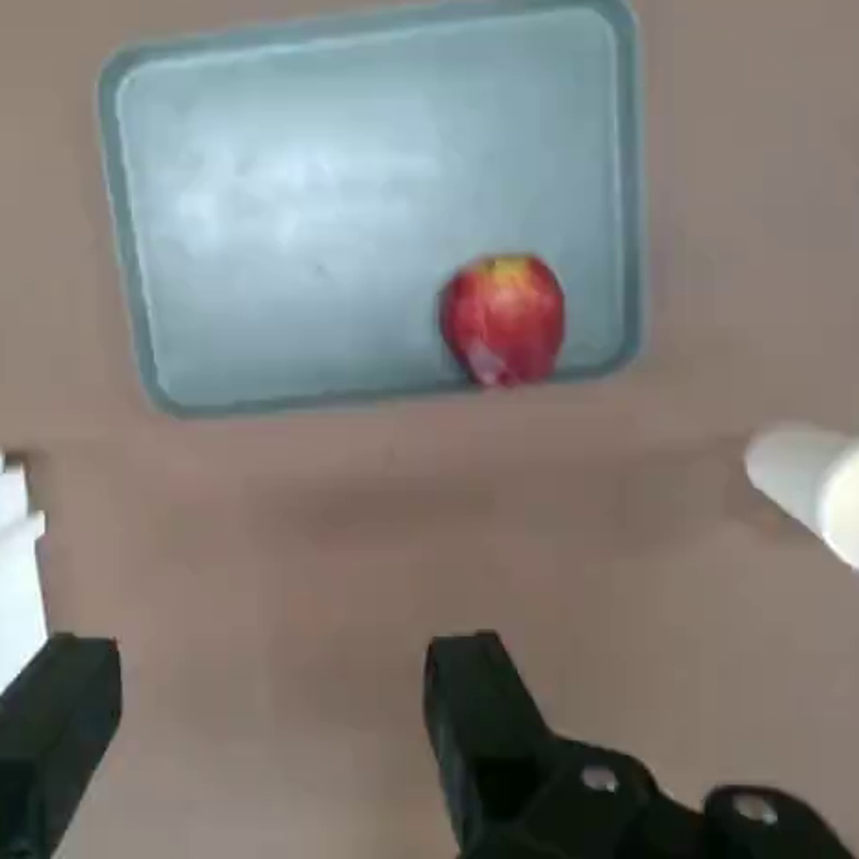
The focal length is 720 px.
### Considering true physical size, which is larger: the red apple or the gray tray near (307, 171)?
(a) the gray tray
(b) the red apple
a

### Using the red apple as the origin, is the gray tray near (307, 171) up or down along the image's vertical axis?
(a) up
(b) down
a

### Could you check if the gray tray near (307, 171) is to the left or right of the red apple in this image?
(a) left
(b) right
a

